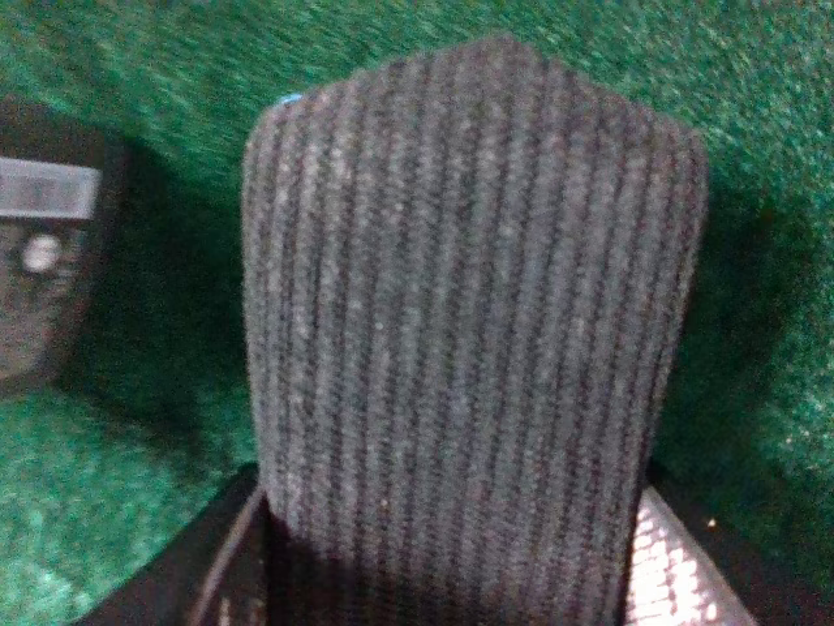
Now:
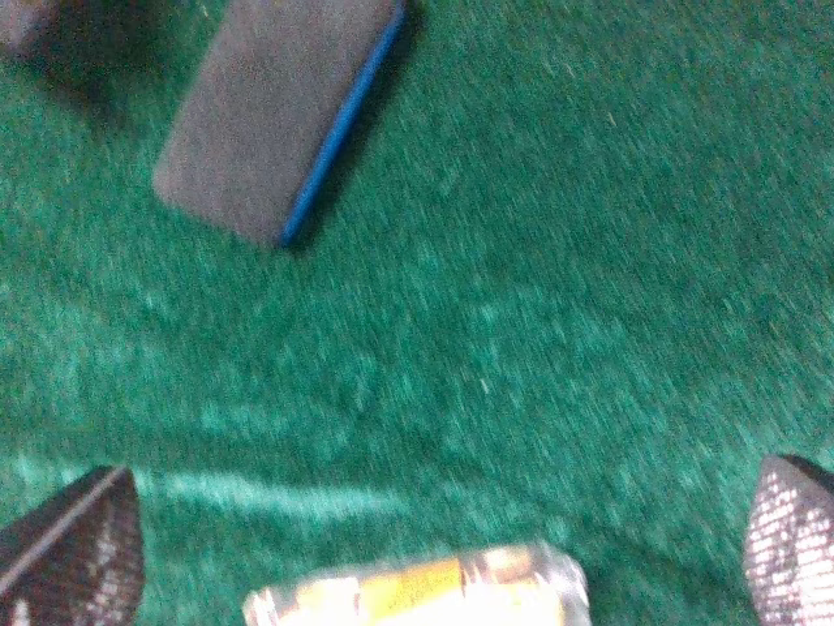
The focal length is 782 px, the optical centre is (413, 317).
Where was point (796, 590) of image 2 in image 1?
on the gripper
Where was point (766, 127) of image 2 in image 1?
out of view
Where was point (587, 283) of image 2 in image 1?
out of view
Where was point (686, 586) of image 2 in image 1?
out of view
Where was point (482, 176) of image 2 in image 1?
out of view
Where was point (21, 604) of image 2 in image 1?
on the gripper
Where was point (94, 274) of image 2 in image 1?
out of view
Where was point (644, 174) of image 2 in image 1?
out of view
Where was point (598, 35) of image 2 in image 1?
out of view
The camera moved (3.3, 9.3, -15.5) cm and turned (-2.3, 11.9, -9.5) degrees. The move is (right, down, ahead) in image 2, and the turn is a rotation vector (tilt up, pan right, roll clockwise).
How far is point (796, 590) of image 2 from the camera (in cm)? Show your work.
In image 1: it moves with the camera, so can't triangulate
Depth by eye ≈ 9.5 cm
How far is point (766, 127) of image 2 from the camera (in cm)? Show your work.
In image 1: out of view, so can't triangulate
Depth by eye ≈ 30.2 cm
